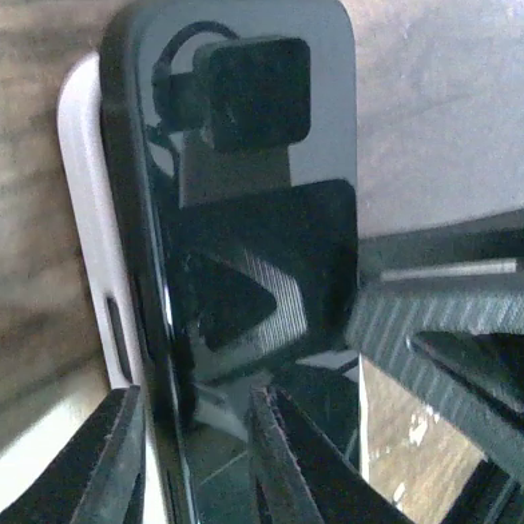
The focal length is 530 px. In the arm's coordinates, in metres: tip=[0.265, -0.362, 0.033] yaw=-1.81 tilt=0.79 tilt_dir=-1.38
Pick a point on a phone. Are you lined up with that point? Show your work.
Phone: at (229, 107)
Where the gripper would land if lowered vertically: (175, 406)
Offset right in the picture ~ 0.013 m
Offset up in the picture ~ 0.057 m
Picture right, in the arm's axes = (cos(yaw), sin(yaw)) = (cos(-1.81), sin(-1.81)) = (-0.237, -0.972)
Picture up, in the arm's axes = (-sin(yaw), cos(yaw)) = (0.972, -0.237)
Move = offset right * picture right + offset up * picture up = 0.013 * (-0.237, -0.972) + 0.057 * (0.972, -0.237) = (0.052, -0.026) m
New position = tip + move = (0.265, -0.362) + (0.052, -0.026) = (0.317, -0.388) m
Length of the move = sqrt(0.052**2 + (-0.026)**2) = 0.058 m
Lined up (within 0.02 m)? 0.058 >= 0.02, so no
